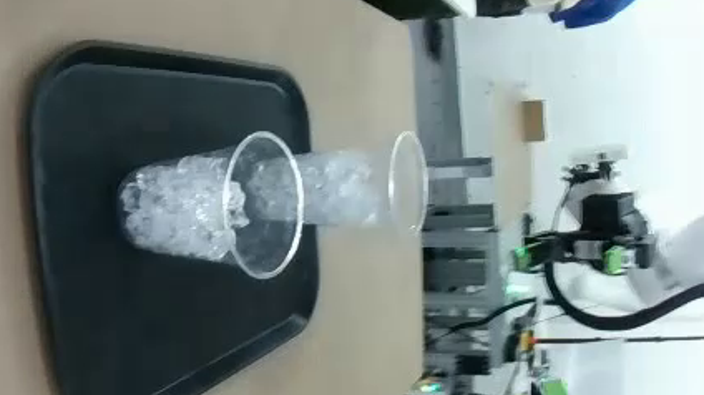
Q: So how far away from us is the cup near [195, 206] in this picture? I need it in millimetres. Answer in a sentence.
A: The cup near [195, 206] is at a depth of 356 millimetres.
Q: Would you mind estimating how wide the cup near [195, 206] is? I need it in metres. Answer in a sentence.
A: To grasp the cup near [195, 206], the gripper must open about 0.07 metres.
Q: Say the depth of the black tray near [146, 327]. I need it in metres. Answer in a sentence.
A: The estimated depth of the black tray near [146, 327] from the camera is 0.42 metres.
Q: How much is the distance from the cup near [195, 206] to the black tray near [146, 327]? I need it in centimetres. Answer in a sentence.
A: The segment joining the cup near [195, 206] and the black tray near [146, 327] has a length of 12 centimetres.
